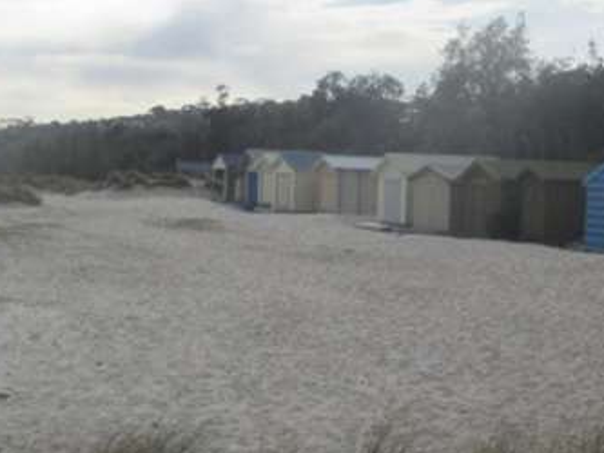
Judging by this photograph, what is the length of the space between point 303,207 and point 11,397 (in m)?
38.2

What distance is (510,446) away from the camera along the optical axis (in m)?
7.18

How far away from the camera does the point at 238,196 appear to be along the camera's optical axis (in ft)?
184

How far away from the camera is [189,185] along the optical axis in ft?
227

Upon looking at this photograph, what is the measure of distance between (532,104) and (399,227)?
17.8 m

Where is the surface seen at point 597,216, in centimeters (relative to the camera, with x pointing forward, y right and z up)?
(2798, 757, 25)

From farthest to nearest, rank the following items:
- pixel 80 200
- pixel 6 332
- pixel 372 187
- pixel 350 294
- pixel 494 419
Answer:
pixel 80 200, pixel 372 187, pixel 350 294, pixel 6 332, pixel 494 419

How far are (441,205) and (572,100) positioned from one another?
1653 centimetres

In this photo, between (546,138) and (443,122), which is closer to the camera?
(546,138)

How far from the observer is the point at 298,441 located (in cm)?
779

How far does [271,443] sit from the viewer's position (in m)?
7.78

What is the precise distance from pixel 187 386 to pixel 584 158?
34774 mm

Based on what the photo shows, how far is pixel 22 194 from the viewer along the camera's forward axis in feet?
148

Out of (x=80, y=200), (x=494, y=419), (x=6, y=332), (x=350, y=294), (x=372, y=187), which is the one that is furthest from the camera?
(x=80, y=200)

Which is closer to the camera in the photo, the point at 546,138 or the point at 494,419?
the point at 494,419

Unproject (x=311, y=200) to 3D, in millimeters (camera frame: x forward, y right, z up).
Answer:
(47348, 412, 1118)

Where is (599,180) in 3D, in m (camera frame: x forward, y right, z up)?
(27.97, 7.62, 1.18)

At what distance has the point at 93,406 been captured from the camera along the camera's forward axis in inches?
354

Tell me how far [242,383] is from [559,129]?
3814 cm

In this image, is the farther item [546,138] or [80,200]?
[80,200]

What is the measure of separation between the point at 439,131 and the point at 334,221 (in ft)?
63.4

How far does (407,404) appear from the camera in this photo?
8997 millimetres

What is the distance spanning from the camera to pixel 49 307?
50.1 ft
